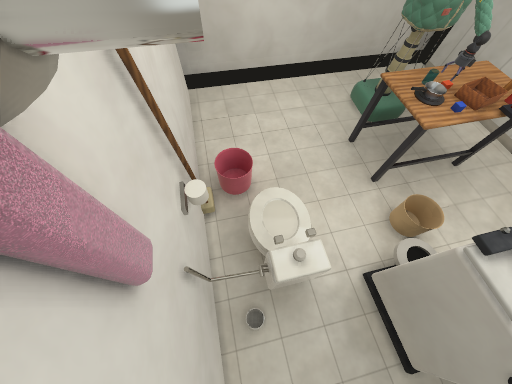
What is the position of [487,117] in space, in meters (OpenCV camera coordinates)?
(1.565, -0.504, 1.465)

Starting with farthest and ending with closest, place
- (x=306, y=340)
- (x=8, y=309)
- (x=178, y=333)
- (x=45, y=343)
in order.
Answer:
(x=306, y=340), (x=178, y=333), (x=45, y=343), (x=8, y=309)

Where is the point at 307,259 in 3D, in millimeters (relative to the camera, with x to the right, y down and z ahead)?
(286, 374, 1202)

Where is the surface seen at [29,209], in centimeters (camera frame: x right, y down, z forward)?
(-20.0, 1.5, 19.1)

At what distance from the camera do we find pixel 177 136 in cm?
126.0

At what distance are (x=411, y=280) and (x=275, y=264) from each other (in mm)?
752

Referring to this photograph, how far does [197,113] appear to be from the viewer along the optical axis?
2.418m

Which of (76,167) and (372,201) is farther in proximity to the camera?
(372,201)

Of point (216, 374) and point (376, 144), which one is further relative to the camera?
point (376, 144)

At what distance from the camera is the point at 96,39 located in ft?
0.343

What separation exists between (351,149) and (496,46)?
1832 mm

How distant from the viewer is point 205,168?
2.059 metres

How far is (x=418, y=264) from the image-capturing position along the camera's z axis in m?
1.123

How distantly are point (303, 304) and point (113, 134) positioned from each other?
1534mm

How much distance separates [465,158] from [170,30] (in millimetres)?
2811

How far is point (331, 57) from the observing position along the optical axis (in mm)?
2997

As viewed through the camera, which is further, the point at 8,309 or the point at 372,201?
the point at 372,201

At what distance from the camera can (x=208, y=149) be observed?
217.3 cm

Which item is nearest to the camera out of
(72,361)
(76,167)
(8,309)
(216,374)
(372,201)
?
(8,309)

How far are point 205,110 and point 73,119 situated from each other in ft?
7.428

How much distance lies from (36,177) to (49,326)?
167 mm

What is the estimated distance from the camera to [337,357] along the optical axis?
54.34 inches

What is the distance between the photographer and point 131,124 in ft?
1.928
